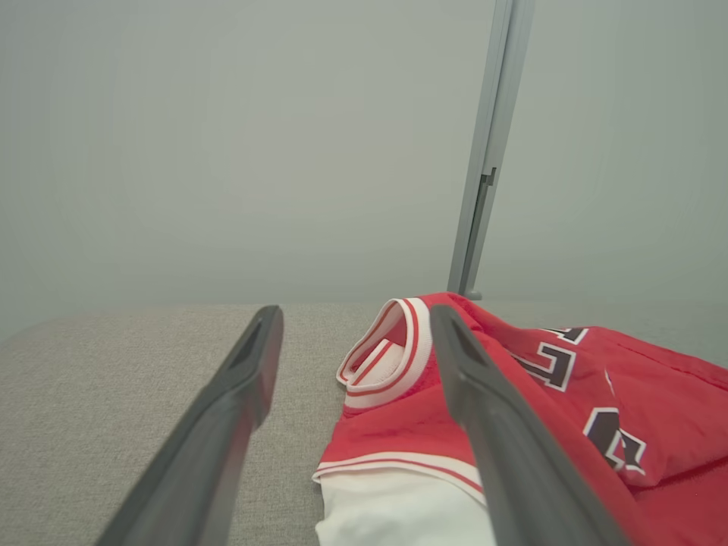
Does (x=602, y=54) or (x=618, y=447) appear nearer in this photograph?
(x=618, y=447)

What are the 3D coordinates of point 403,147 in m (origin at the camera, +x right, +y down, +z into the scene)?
(0.073, -0.228, 0.690)

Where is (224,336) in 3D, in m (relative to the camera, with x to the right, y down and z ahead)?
(-0.147, 0.067, 0.388)

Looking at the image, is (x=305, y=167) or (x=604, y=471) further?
(x=305, y=167)

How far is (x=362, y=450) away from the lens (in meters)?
0.23

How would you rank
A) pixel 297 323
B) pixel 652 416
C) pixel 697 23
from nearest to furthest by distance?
pixel 652 416 → pixel 297 323 → pixel 697 23

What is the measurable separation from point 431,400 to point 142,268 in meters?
0.68

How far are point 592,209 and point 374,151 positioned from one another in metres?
0.48

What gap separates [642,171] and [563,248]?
214 millimetres

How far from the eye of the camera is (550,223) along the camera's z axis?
789 mm

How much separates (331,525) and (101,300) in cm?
75.1

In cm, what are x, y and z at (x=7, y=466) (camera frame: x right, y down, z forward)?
(-23.7, 12.9, 23.0)

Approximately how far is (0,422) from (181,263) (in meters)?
0.48

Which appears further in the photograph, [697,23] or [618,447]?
[697,23]

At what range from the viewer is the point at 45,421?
0.877 ft

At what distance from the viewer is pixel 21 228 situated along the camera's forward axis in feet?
2.15

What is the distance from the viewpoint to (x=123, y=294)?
728mm

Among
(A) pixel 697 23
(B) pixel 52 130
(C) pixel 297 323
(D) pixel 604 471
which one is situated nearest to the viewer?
(D) pixel 604 471

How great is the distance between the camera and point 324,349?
1.202 feet

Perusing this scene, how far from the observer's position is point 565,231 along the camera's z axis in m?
0.80

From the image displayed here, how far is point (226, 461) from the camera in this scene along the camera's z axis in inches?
2.52

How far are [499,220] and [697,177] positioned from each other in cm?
44.1

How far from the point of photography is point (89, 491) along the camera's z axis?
0.22 metres
